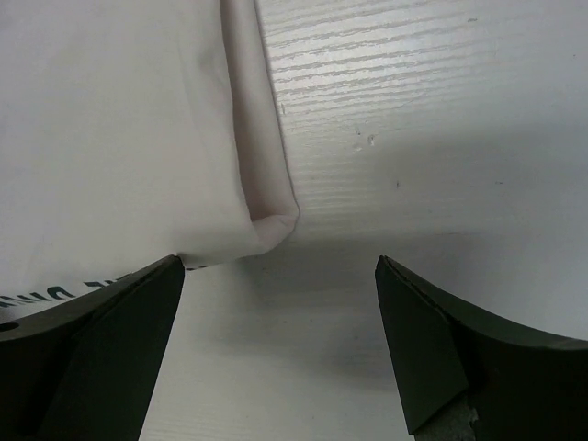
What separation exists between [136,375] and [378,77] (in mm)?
140

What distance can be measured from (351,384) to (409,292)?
0.333ft

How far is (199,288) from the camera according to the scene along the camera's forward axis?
195 mm

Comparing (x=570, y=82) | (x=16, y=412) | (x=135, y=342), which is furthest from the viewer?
(x=570, y=82)

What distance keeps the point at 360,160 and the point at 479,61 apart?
59 mm

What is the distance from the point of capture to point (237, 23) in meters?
0.154

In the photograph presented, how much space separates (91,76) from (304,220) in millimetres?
128

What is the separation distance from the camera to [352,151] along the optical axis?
0.158 m

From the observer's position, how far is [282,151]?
0.540 ft

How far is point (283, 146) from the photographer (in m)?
0.165

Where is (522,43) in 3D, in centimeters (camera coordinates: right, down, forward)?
(8.6, -6.9, 13.4)

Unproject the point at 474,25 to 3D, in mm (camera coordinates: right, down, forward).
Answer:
(69, -77, 136)

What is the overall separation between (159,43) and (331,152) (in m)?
0.094

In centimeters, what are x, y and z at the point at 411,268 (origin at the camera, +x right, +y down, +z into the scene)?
(5.4, 2.0, 16.6)

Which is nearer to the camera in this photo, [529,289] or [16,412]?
[16,412]

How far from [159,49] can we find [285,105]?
6.5 cm

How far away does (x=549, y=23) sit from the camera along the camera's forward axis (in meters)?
0.130

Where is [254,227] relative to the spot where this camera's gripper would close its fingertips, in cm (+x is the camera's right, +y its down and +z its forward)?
(-1.2, -1.6, 1.2)

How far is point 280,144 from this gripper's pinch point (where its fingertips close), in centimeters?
5.5

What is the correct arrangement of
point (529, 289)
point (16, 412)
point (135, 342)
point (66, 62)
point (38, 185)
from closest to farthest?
point (16, 412) < point (135, 342) < point (529, 289) < point (66, 62) < point (38, 185)

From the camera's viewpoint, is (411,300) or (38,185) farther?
(38,185)

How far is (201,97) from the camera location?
166 mm

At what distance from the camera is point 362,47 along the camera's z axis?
5.76 inches

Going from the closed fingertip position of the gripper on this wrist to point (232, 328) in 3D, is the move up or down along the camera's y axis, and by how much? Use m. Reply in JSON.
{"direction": "down", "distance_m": 0.040}

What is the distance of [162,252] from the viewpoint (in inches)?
6.99

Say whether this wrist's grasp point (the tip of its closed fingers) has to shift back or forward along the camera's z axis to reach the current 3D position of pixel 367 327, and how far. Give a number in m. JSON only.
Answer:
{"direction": "forward", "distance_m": 0.030}
